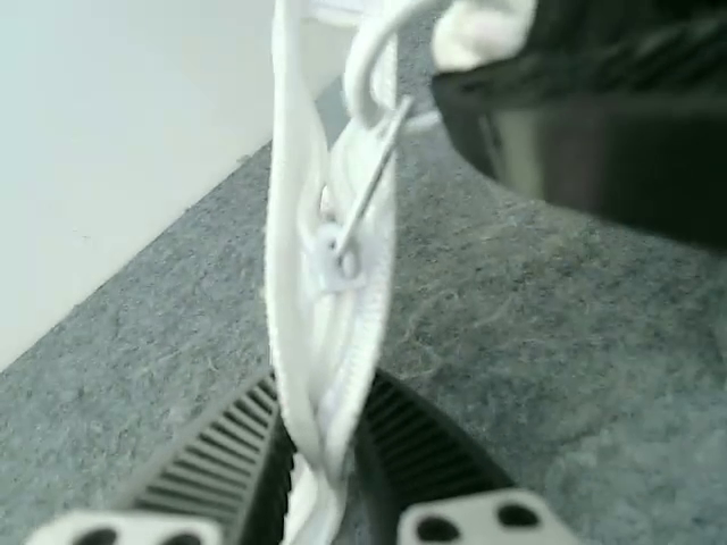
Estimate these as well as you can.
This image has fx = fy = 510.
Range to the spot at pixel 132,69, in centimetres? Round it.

39

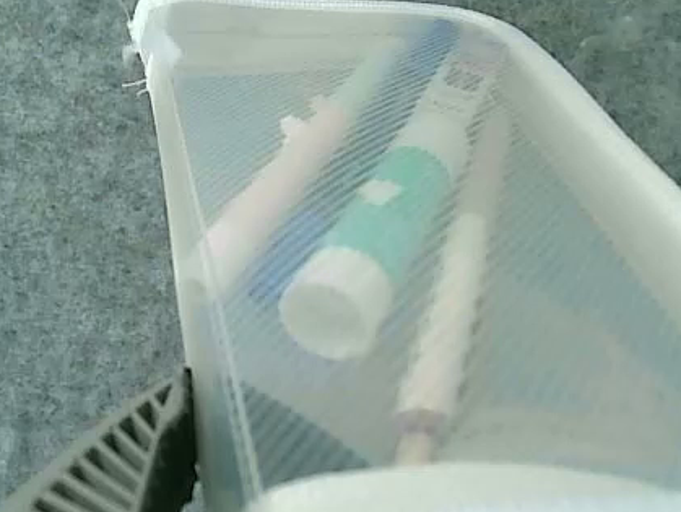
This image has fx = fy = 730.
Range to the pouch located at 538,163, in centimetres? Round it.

21

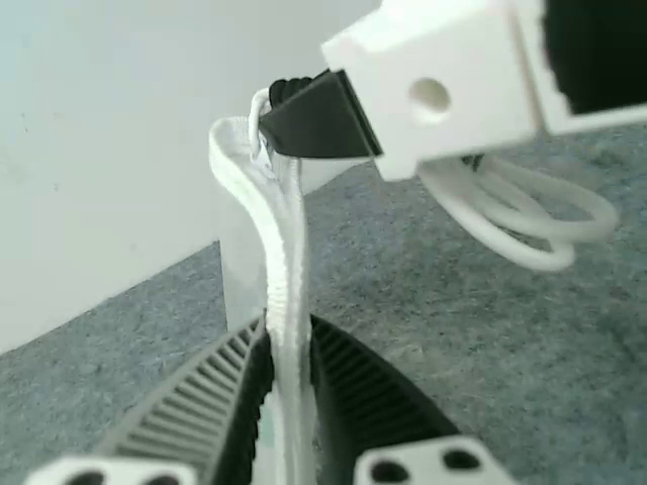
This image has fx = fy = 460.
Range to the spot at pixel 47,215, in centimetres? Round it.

45

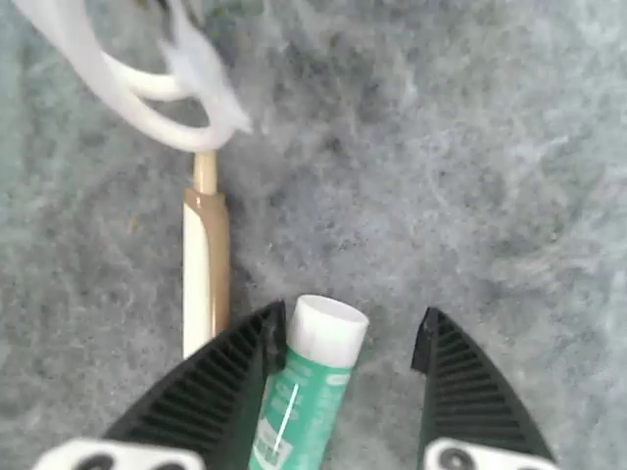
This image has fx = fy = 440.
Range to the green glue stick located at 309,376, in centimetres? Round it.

12

